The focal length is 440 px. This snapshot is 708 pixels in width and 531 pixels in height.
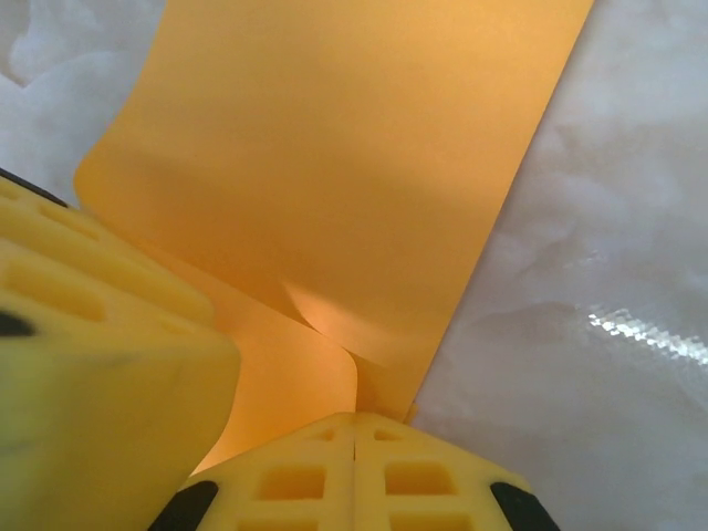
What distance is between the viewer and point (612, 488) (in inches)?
3.13

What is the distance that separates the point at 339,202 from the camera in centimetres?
9.4

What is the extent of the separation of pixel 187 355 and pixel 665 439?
0.083 metres

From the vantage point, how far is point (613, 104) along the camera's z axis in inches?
3.09

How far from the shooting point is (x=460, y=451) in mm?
72

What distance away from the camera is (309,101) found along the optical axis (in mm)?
95

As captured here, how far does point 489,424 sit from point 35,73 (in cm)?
14.9

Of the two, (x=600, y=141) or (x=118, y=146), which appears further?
(x=118, y=146)

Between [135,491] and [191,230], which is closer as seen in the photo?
[135,491]

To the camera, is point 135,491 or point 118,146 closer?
point 135,491

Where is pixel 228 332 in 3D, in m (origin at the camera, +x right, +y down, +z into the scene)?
(-0.030, 0.015, 0.102)

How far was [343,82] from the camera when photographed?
3.68 inches

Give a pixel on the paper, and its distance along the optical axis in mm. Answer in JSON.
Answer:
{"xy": [354, 166], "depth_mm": 92}

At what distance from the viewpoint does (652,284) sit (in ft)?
0.253

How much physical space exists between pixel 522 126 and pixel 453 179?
16 millimetres

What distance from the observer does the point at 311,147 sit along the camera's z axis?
95mm

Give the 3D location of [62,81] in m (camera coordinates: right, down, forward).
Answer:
(-0.080, -0.052, 0.118)
